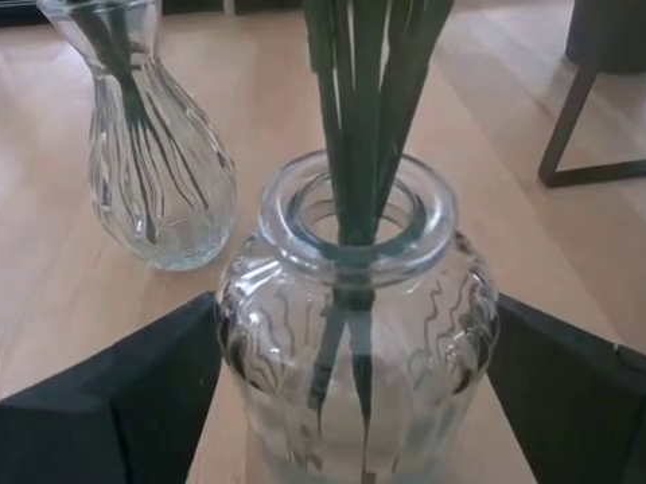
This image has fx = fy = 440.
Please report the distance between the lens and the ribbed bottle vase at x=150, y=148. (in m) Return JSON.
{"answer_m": 0.163}
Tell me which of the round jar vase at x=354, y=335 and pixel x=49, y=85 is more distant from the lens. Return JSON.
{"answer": "pixel x=49, y=85"}
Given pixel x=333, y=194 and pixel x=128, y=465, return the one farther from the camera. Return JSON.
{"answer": "pixel x=333, y=194"}
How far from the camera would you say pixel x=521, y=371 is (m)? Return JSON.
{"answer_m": 0.088}
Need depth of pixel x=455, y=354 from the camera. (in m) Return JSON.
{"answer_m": 0.087}
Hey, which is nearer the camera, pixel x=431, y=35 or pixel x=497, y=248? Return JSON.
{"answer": "pixel x=431, y=35"}
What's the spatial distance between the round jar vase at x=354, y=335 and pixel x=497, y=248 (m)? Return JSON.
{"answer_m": 0.140}
